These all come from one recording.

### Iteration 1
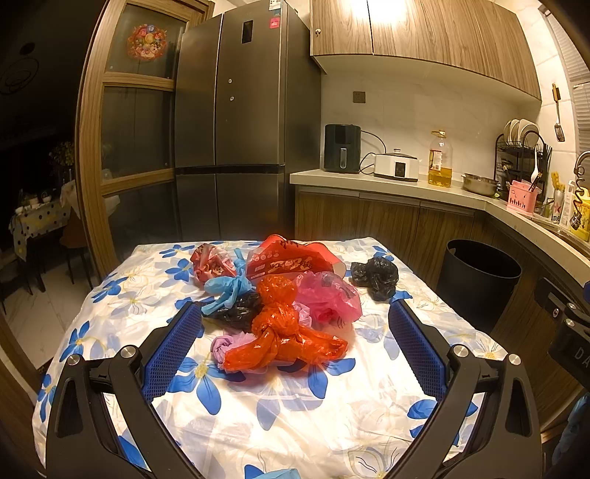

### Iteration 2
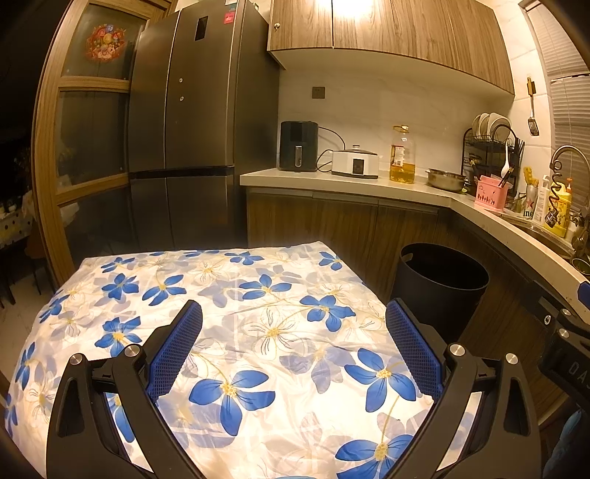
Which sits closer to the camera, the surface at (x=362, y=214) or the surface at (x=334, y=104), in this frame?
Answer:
surface at (x=362, y=214)
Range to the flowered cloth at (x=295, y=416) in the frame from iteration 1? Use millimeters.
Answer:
188
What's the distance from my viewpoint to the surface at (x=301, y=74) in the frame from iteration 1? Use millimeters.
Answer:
983
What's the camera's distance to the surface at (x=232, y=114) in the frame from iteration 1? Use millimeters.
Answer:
942
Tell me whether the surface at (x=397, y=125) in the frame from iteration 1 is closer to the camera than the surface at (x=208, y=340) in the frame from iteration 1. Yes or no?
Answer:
no
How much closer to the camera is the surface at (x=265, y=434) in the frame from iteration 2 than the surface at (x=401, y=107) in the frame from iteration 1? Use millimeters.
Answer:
1030
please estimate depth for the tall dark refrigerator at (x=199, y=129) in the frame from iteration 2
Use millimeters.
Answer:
846
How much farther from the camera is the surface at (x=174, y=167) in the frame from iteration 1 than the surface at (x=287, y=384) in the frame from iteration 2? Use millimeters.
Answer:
977
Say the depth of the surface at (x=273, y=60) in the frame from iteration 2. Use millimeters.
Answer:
1081
